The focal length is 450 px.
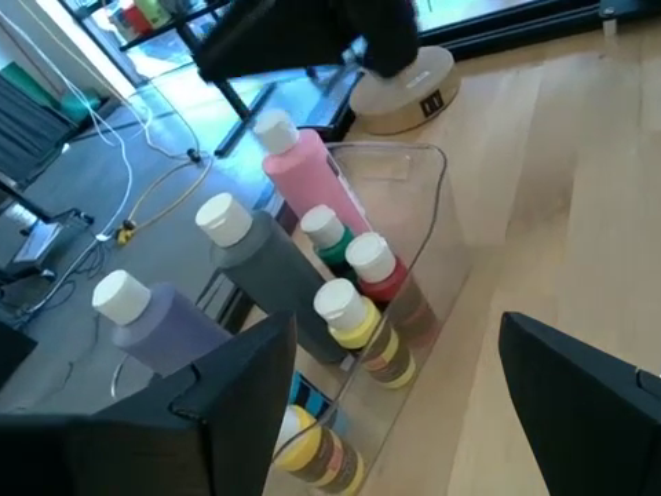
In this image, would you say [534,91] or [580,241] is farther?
[534,91]

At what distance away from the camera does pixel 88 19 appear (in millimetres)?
4120

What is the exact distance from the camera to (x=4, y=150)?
406.3 centimetres

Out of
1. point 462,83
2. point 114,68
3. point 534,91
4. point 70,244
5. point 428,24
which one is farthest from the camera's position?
point 114,68

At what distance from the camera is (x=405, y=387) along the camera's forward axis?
322 mm

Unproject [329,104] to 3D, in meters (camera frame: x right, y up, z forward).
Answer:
(0.000, 0.202, 0.629)

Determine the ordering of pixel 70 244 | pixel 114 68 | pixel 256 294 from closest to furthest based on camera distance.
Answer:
pixel 256 294 → pixel 70 244 → pixel 114 68

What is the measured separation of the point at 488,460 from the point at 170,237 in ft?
7.916

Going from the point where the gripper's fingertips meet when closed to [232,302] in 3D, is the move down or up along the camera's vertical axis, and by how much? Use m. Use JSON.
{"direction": "down", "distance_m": 0.035}

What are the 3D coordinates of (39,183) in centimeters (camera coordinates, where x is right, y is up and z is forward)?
(-265.0, 58.4, 419.3)

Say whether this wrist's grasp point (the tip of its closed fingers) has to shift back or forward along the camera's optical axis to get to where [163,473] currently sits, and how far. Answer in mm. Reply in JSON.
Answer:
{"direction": "back", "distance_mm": 59}

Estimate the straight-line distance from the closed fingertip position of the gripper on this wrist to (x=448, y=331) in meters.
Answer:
0.243

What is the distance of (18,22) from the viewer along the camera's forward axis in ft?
13.281

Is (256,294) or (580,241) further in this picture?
(580,241)

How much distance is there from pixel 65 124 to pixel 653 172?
5.222 meters

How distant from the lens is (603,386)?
66 millimetres

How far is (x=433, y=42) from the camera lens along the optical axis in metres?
0.632

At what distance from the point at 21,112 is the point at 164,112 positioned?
144.6 centimetres

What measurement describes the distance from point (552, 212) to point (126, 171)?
3.572 meters

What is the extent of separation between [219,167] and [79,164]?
2.091 metres

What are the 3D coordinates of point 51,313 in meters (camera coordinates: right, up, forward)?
(-1.542, -0.363, 2.538)

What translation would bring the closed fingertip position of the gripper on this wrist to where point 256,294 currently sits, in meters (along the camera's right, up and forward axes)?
(-0.064, -0.010, 0.188)

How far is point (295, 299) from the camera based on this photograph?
1.020 ft

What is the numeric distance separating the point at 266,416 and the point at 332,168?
279mm

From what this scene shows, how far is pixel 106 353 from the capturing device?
2031 millimetres

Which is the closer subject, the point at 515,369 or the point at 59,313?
the point at 515,369

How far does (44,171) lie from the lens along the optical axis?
4.405 metres
